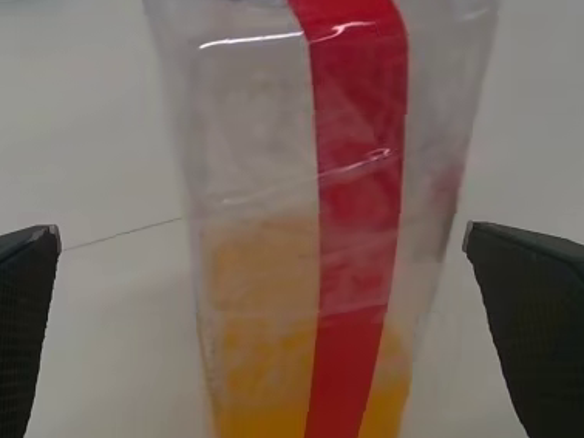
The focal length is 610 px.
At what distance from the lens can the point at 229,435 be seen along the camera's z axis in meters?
0.130

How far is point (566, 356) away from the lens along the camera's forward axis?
81 millimetres

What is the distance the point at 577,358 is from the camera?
0.078 m

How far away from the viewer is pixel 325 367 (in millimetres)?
113

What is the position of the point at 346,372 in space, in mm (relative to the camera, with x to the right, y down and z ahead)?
(10, 28, 116)

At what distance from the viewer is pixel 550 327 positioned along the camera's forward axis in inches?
3.31

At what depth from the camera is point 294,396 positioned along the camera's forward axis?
118 millimetres

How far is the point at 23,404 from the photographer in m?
0.079

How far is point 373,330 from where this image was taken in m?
0.111

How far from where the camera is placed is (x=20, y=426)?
7.8 centimetres
